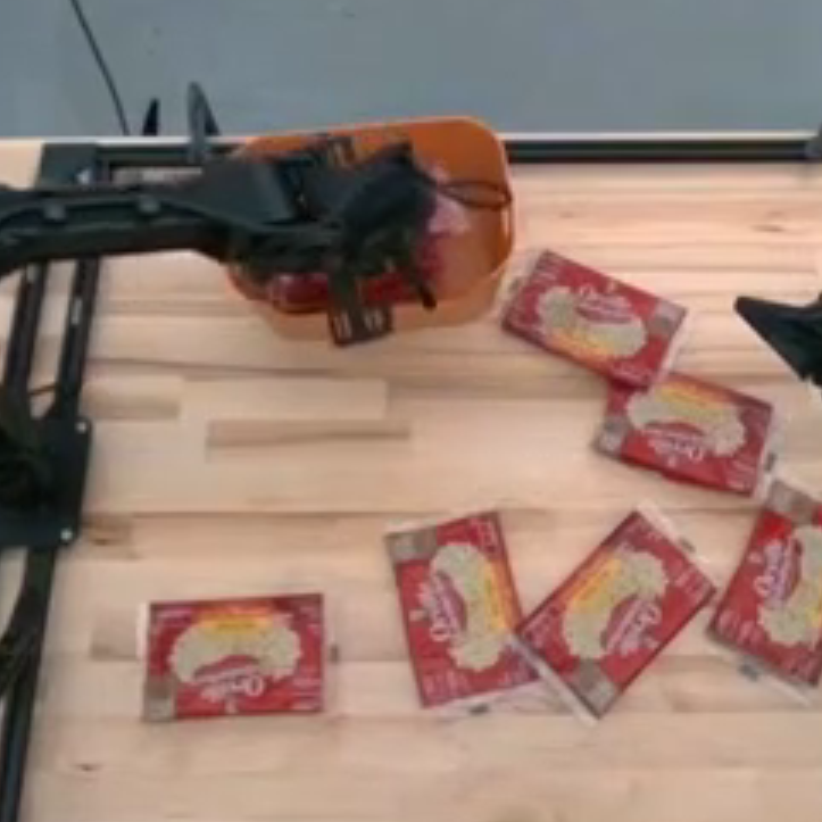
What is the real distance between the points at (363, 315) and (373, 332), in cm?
1.7
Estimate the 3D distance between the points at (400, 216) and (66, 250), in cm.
24.7
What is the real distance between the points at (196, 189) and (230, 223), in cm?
3.7
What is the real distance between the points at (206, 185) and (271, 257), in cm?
6.9
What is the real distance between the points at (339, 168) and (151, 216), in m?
0.239
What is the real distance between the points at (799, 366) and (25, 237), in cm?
57.2
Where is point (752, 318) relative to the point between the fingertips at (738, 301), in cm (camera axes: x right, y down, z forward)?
0.9, 1.4, -1.0
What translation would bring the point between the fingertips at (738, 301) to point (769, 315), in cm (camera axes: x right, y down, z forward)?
2.1, 1.1, -1.5
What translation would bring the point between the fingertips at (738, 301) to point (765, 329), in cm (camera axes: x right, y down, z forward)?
1.9, 2.2, -1.3
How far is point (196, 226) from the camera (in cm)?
75.2
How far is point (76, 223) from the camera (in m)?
0.707
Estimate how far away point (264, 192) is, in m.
0.784
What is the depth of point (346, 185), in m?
0.825
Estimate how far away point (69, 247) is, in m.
0.713
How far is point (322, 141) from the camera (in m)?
0.948
